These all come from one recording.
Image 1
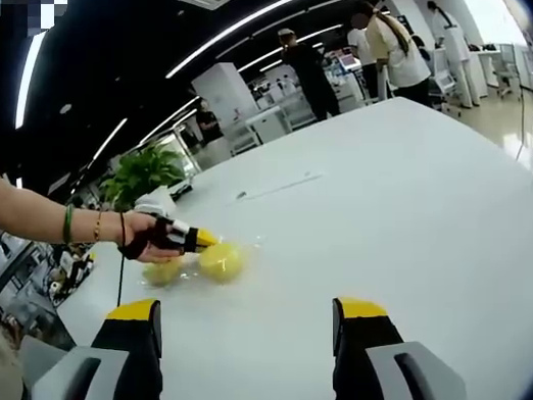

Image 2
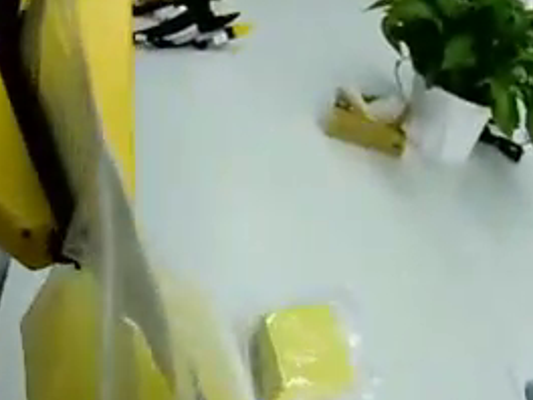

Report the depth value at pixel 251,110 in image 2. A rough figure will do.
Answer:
73 cm or so.
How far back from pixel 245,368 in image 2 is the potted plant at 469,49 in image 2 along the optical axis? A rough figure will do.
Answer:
About 15 cm further away.
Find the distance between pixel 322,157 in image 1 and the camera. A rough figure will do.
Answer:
61 cm or so.
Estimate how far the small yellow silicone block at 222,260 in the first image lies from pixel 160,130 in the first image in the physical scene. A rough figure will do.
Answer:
Looks like 567 cm.
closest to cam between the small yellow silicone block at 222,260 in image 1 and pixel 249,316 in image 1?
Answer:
Pixel 249,316 in image 1 is closer to the camera.
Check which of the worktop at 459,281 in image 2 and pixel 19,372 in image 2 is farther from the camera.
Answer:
The more distant is the worktop at 459,281 in image 2.
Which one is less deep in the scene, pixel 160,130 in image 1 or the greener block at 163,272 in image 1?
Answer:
The greener block at 163,272 in image 1, I think.
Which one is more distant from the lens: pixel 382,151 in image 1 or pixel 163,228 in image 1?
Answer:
I think pixel 382,151 in image 1.
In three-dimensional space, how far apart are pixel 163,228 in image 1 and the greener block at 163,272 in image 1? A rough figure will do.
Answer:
I'd say 11 cm.
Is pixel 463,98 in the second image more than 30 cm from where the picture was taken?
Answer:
Yes.
